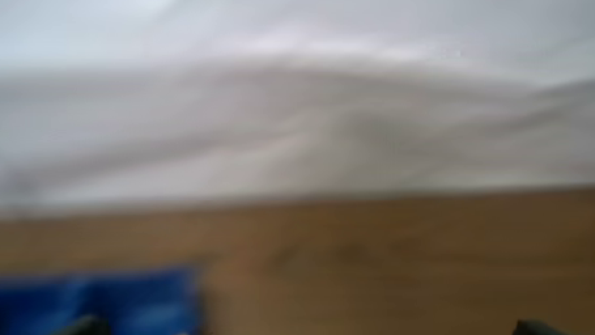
How far away from the viewer does point column 68, row 34 sit in mm? -> 315
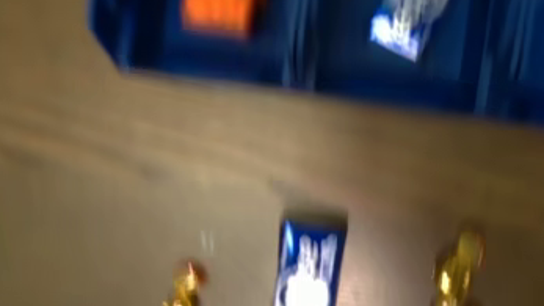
How far away from the viewer does point column 287, row 203 sit in mm? -> 314
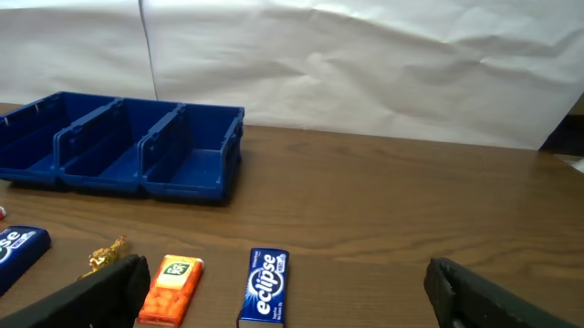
How far away from the viewer does point column 554, row 118 sit in mm? -> 583
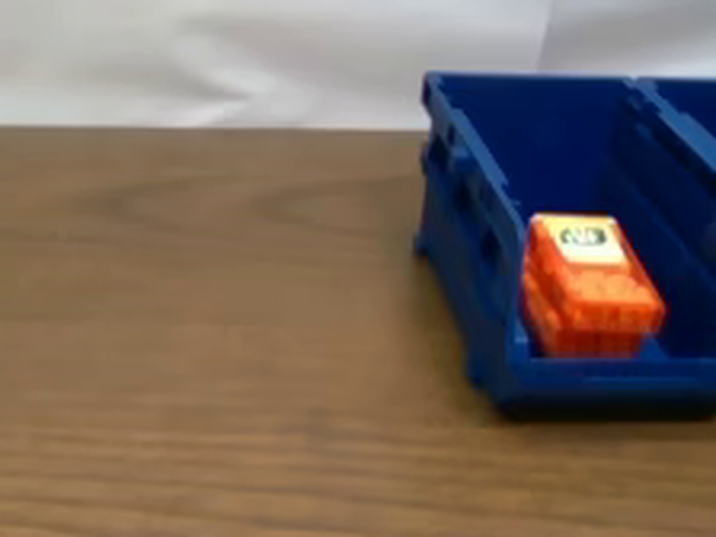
How far away from the viewer does point column 407, row 87 sit in mm? -> 615
